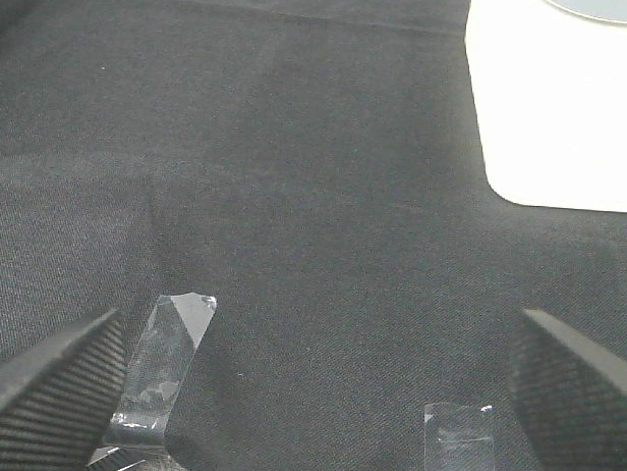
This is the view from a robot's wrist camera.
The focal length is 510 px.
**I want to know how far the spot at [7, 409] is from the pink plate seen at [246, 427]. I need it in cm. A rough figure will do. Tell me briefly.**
This image doesn't seem to have a pink plate in it.

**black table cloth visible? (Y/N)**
Y.

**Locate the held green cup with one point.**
This image doesn't seem to have a held green cup in it.

